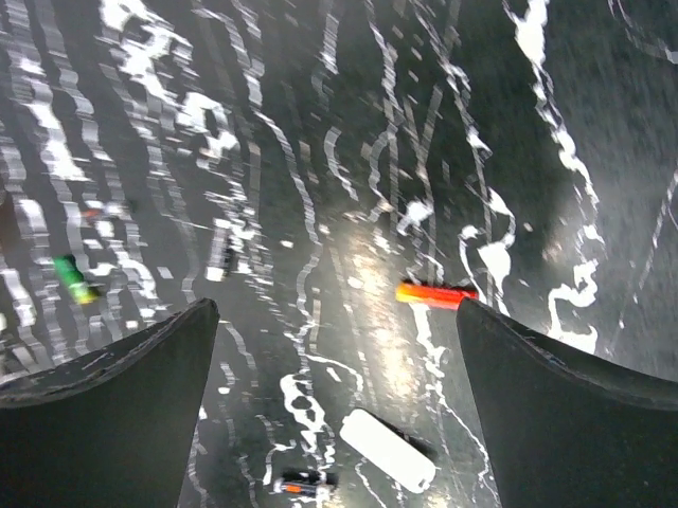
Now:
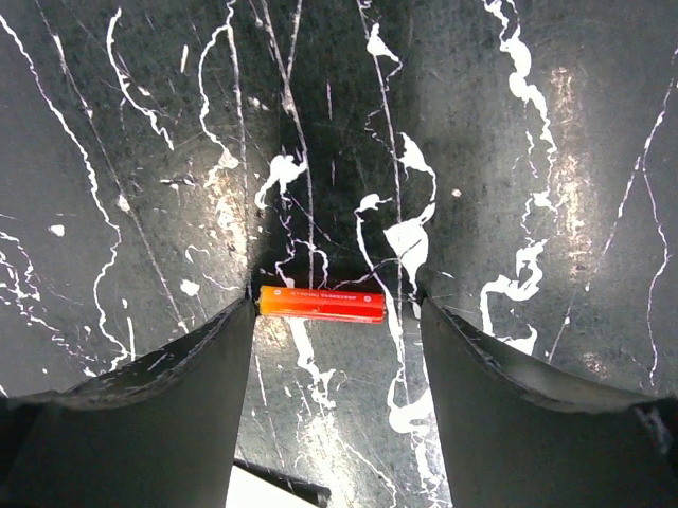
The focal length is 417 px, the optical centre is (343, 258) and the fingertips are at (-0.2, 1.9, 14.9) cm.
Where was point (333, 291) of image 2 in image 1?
[444, 288]
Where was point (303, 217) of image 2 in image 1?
[428, 241]
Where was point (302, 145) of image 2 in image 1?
[429, 197]
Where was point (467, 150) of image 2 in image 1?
[534, 200]
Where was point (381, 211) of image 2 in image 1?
[479, 239]
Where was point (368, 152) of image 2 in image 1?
[469, 201]
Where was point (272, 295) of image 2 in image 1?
[404, 289]
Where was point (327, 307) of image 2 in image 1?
[440, 298]
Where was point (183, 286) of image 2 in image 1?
[350, 281]
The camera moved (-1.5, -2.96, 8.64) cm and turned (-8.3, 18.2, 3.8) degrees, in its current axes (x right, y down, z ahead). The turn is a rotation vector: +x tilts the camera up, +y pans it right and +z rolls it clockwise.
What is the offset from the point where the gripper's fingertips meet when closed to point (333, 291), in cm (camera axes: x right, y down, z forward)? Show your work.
In image 1: (444, 288)
Lens distortion: small
Without the rotation = (444, 288) rotated by (8.3, -18.2, -3.8) degrees = (309, 225)
Parallax in y = 225 - 291 = -66 px
Pixels from centre = 225 - 258 = -33 px
Depth = (focal length * move down - pixels from centre * move ahead) / parallax = (417 * (-2.96) - (-33) * 8.64) / (-66) = (-1234.32 - (-285.12)) / (-66) = -949.2 / (-66) = 14.4 cm
Right of the camera = (x - centre x) * depth / focal length = (333 - 343) * 14.4 / 417 = -0.3 cm
Down from the camera = (y - centre y) * depth / focal length = (291 - 258) * 14.4 / 417 = 1.1 cm
Offset = (right, down, depth) - fingertips = (-0.3, 1.1, 14.4) - (-0.2, 1.9, 14.9) = (-0.1, -0.8, -0.5) cm
Between the fingers? yes
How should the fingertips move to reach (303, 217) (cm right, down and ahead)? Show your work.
In image 1: (428, 241)
Lens distortion: small
Without the rotation = (428, 241) rotated by (8.3, -18.2, -3.8) degrees = (291, 179)
Parallax in y = 179 - 217 = -38 px
Pixels from centre = 179 - 258 = -79 px
Depth = (focal length * move down - pixels from centre * move ahead) / parallax = (417 * (-2.96) - (-79) * 8.64) / (-38) = (-1234.32 - (-682.56)) / (-38) = -551.76 / (-38) = 14.5 cm
Right of the camera = (x - centre x) * depth / focal length = (303 - 343) * 14.5 / 417 = -1.4 cm
Down from the camera = (y - centre y) * depth / focal length = (217 - 258) * 14.5 / 417 = -1.4 cm
Offset = (right, down, depth) - fingertips = (-1.4, -1.4, 14.5) - (-0.2, 1.9, 14.9) = (-1.2, -3.3, -0.4) cm
Between the fingers? no
